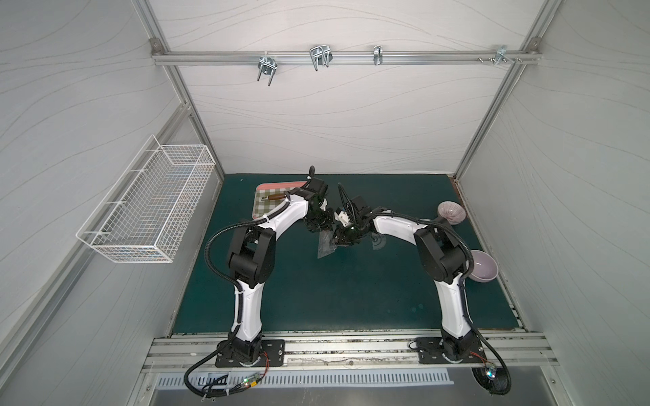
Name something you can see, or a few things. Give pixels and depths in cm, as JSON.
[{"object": "white wire basket", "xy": [144, 215], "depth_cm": 69.3}, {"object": "aluminium base rail", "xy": [181, 353], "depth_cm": 75.9}, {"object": "purple patterned bowl", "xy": [454, 213], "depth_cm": 106.5}]
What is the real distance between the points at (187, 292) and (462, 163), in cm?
128.9
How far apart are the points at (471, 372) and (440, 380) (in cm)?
9.4
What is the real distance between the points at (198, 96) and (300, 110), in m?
0.387
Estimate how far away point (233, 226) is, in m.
0.511
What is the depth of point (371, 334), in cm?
82.5
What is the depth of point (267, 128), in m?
1.057
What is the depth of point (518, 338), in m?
0.795
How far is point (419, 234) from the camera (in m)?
0.570
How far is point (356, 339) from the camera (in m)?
0.779
